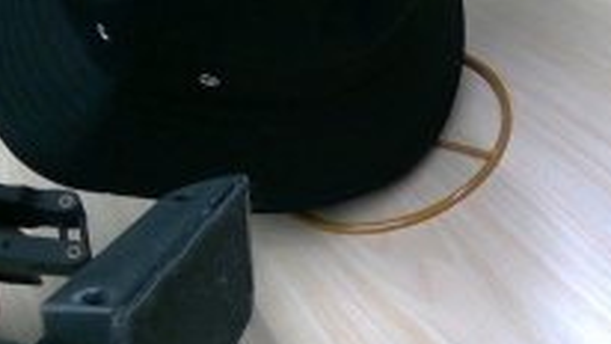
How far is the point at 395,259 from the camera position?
0.34m

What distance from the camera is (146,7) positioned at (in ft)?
0.80

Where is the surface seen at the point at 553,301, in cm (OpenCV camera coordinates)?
(11.6, 6.1, 29.0)

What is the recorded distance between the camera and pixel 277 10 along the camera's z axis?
240mm

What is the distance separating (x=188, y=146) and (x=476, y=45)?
0.23 metres

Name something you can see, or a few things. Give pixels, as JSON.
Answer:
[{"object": "thin yellow wire ring", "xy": [484, 155]}]

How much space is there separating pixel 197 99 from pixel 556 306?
18.6 cm

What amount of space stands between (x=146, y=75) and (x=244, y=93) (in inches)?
1.53

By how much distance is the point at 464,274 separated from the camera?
31.7cm

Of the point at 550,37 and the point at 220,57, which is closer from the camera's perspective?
the point at 220,57

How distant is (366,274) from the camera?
34.0 centimetres

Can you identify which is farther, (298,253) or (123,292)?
(298,253)

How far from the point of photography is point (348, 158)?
338 millimetres

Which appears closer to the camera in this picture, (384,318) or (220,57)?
(220,57)

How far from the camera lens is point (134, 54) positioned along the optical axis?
0.871ft

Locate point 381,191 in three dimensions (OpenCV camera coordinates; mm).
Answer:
(45, 11, 375)

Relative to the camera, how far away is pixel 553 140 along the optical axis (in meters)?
0.35

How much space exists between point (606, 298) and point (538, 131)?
0.12 meters
